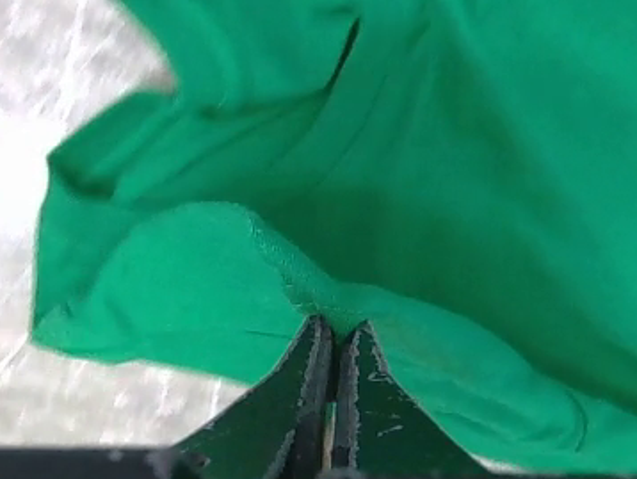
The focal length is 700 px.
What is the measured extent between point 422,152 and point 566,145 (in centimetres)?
6.2

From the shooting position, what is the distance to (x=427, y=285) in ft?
1.007

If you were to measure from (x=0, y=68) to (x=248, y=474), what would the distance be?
0.251 metres

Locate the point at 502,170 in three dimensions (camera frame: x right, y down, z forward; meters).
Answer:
(0.078, -0.029, 0.291)

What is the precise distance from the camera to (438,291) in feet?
1.009

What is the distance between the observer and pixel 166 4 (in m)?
0.247

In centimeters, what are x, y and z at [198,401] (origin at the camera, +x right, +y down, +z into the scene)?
(-5.4, 7.4, 32.2)

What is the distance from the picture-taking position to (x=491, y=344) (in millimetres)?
308

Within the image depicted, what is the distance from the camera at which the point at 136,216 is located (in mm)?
286

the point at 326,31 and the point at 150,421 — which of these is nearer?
the point at 326,31

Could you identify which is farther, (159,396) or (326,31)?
(159,396)

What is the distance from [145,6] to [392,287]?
15.0 centimetres

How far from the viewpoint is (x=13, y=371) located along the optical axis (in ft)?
1.031

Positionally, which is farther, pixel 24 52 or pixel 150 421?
pixel 150 421

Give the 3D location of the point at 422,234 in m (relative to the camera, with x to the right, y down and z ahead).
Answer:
(0.045, -0.002, 0.299)

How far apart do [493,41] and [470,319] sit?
0.121 meters

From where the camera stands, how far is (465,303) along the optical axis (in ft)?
1.016

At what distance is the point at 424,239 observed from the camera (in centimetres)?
30.0

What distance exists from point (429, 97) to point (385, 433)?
0.707 feet

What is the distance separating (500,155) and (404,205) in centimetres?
4.5

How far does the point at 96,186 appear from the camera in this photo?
284 millimetres
